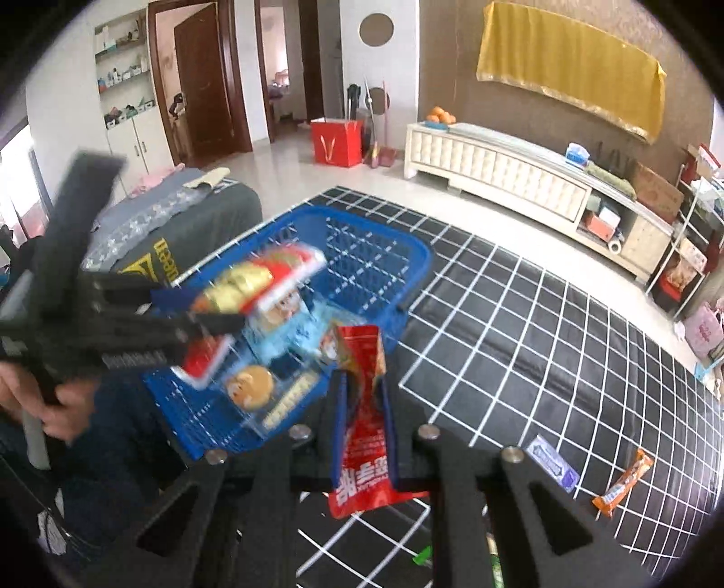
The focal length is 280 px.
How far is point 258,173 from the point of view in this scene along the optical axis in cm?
197.0

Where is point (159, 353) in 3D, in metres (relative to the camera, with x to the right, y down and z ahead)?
(-0.099, 0.022, 0.107)

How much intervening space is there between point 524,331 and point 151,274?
823 millimetres

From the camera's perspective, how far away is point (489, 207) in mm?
1440

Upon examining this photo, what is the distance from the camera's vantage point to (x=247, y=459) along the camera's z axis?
0.07 meters

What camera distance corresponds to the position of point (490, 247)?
463 millimetres

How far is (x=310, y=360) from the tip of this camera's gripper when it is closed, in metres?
0.18

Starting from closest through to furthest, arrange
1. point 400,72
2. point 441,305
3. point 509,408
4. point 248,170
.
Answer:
point 509,408 < point 441,305 < point 400,72 < point 248,170

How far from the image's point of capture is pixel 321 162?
193.9cm

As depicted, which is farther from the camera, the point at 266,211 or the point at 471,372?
the point at 266,211

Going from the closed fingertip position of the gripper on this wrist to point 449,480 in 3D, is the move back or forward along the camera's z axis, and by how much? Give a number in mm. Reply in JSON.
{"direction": "back", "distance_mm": 73}

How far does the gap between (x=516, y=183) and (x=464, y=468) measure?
5.361ft

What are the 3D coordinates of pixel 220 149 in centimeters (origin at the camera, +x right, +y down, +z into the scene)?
(-168.7, -187.2, 257.9)

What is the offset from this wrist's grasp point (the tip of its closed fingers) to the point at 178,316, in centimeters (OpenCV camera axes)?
(-10.7, -3.2, 0.4)

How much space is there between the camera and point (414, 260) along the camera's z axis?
26.2 cm

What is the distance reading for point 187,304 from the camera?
181 mm

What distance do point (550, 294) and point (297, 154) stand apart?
2.47 meters

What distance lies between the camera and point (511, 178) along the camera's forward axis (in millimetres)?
1263

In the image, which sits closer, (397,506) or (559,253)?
(397,506)

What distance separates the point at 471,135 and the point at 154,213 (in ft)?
5.06

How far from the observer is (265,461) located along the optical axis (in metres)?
0.06

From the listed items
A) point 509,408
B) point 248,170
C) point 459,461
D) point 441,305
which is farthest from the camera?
point 248,170

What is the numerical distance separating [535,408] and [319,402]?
28.7cm

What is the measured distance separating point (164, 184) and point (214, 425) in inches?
40.93

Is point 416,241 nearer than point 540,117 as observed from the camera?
Yes

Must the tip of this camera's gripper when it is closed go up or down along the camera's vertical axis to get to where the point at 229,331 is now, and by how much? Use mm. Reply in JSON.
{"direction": "up", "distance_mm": 21}

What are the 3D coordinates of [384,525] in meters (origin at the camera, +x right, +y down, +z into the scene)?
(0.019, 0.198, 0.195)
